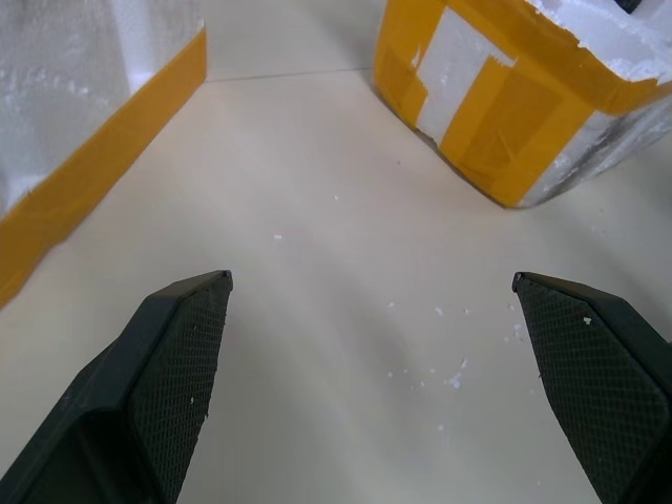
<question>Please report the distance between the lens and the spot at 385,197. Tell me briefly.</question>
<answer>The spot at 385,197 is at a depth of 25.6 cm.</answer>
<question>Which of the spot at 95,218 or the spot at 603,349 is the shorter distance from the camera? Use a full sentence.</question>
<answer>Comparing the spot at 95,218 and the spot at 603,349, the smaller distance from the camera belongs to the spot at 603,349.</answer>
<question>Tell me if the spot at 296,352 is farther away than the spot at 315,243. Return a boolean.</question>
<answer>false</answer>
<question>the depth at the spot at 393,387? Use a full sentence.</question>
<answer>The z-distance from the camera to the spot at 393,387 is 18.2 cm.</answer>
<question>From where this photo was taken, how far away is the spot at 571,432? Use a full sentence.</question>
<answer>In camera coordinates, the spot at 571,432 has a depth of 7.6 cm.</answer>
